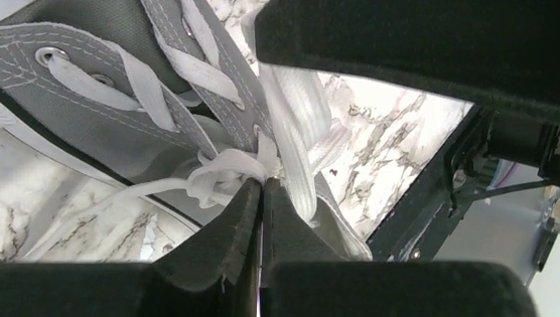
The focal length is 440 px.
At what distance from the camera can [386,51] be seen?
9.5 centimetres

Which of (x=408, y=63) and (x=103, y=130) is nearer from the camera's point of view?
(x=408, y=63)

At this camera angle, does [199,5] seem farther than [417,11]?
Yes

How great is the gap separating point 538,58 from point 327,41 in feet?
0.141

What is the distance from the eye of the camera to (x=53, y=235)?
191 millimetres

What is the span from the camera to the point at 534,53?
81 millimetres

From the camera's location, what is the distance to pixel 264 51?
108mm

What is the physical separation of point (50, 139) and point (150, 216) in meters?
0.079

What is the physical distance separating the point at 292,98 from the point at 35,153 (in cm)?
11.0

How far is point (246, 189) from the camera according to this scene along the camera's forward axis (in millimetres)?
130

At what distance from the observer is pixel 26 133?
0.151 metres

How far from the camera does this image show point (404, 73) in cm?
9.3

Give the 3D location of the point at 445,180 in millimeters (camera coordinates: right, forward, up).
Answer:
(180, 474, -24)

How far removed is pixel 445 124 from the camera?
0.441 metres

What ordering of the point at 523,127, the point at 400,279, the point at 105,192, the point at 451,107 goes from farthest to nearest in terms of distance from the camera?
the point at 523,127, the point at 451,107, the point at 105,192, the point at 400,279

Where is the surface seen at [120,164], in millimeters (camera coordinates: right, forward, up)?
(-62, 171, -2)

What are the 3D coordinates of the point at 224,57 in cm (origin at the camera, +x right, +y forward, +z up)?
(-2.2, 16.9, 3.9)

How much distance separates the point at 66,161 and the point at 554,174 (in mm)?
456

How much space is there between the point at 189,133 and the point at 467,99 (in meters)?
0.101

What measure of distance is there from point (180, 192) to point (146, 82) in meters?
0.066

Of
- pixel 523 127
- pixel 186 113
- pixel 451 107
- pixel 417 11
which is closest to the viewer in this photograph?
pixel 417 11

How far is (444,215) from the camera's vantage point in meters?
0.490

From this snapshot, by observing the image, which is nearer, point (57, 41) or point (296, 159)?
point (57, 41)
